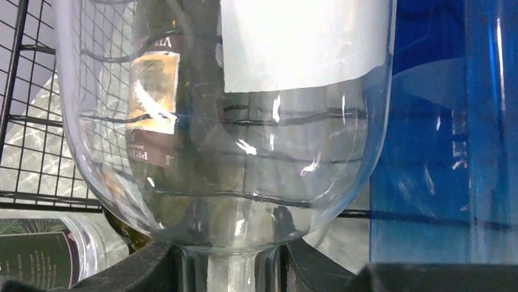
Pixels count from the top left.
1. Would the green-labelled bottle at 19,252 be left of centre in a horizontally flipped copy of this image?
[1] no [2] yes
[1]
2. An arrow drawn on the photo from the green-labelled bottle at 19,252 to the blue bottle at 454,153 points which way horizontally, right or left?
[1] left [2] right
[2]
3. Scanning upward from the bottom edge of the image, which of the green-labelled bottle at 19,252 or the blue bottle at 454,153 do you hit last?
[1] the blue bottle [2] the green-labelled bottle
[1]
